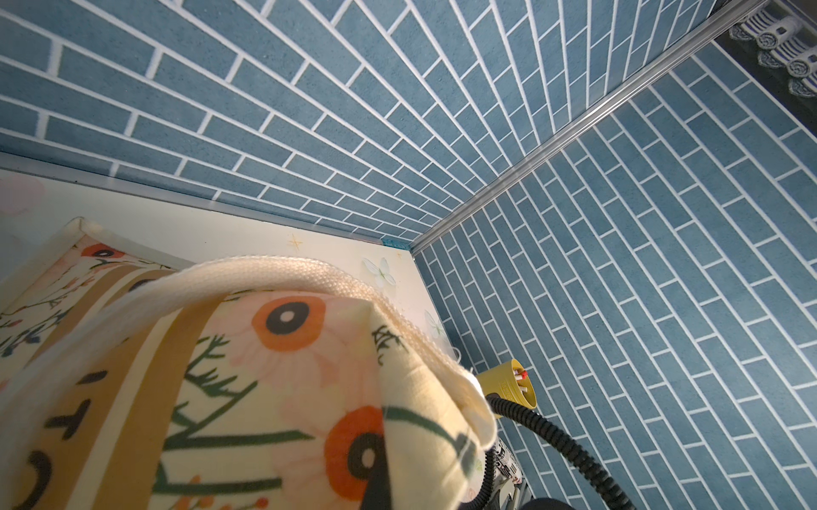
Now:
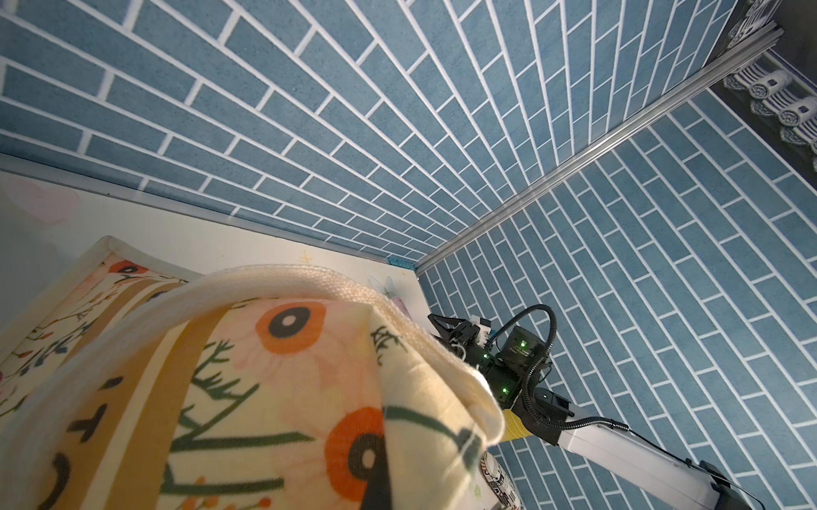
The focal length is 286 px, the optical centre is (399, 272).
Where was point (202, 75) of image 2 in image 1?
[161, 42]
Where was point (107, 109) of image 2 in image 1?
[60, 87]
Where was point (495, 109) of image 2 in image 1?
[485, 73]
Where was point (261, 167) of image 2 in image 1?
[238, 146]
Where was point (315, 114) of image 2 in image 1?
[292, 84]
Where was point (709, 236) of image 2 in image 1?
[711, 199]
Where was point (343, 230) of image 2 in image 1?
[333, 211]
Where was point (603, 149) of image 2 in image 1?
[601, 113]
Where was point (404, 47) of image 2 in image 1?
[382, 3]
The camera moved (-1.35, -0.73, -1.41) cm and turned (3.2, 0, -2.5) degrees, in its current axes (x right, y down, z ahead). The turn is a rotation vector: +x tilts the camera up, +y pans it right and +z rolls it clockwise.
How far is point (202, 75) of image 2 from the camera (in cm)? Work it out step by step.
Same point in image 1: (161, 42)
Lens distortion: small, but non-square pixels can throw off triangulation
Depth ≈ 30.9 cm
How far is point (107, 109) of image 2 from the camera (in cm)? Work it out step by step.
Same point in image 1: (60, 87)
Lens distortion: small, but non-square pixels can throw off triangulation
Depth ≈ 30.5 cm
